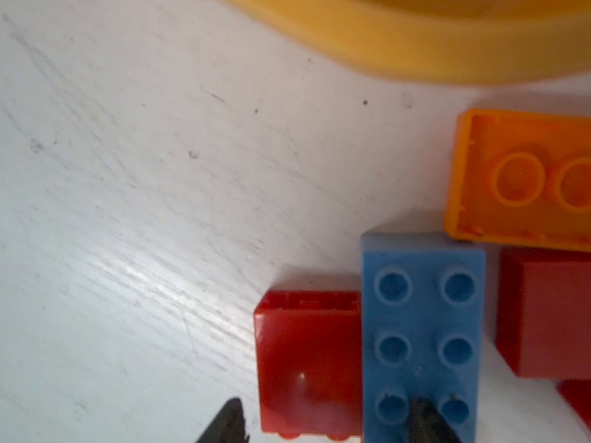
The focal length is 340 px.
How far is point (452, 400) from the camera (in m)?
0.092
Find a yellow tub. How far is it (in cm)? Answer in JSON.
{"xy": [443, 0], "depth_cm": 9.2}
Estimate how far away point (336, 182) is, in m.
0.107
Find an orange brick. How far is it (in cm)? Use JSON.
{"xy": [562, 182], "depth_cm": 9.1}
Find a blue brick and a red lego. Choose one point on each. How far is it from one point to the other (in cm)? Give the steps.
Blue brick: pixel (423, 271), depth ≈ 8.9 cm
Red lego: pixel (586, 307), depth ≈ 9.2 cm
Difference in the image plane ≈ 4.6 cm
Depth difference = 9.2 - 8.9 = 0.3 cm
Total distance = √(difference in the image plane² + depth difference²) = √(4.6² + 0.3²) = 4.6 cm
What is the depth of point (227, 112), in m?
0.106
